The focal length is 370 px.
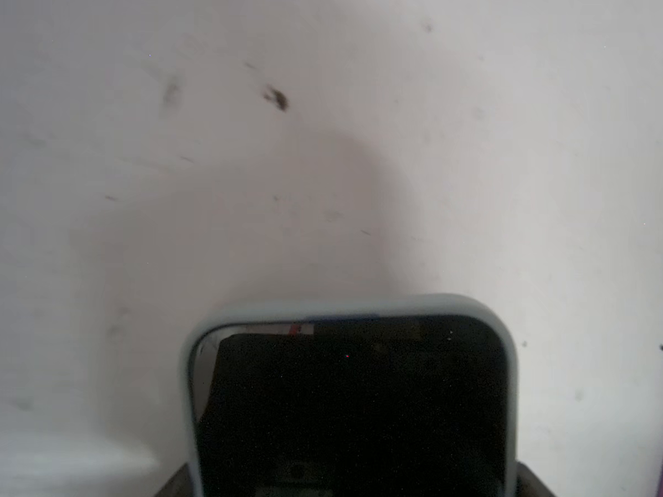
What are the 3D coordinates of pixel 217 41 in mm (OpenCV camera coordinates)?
(-26, -44, 90)

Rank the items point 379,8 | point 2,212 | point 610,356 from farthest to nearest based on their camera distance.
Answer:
point 610,356 > point 379,8 > point 2,212

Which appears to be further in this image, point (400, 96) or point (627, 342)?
point (627, 342)

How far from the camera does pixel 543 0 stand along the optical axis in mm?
122

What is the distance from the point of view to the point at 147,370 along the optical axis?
0.300 feet

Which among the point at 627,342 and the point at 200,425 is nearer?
the point at 200,425

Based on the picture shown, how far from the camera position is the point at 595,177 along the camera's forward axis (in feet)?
0.452

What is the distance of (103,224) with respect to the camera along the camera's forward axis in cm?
8.5

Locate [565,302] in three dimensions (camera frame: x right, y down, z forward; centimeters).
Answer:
(9.0, 2.0, 13.8)

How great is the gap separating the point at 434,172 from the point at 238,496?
9.5 centimetres

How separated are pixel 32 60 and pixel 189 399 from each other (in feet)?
0.234

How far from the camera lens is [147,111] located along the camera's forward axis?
0.086 metres

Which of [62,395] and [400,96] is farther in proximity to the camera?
[400,96]

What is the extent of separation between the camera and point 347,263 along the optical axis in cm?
10.6

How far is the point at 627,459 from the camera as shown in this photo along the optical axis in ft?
0.543

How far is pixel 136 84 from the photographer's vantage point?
0.085 m

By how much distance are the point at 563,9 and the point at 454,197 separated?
2.86 inches

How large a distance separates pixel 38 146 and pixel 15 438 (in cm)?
5.9

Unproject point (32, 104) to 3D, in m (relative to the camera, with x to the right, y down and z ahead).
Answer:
(-0.059, -0.027, 0.079)

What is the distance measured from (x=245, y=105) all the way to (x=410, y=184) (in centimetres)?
4.9

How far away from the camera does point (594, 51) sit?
132 millimetres

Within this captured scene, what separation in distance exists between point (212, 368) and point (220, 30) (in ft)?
0.236

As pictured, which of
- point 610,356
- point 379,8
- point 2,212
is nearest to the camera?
point 2,212
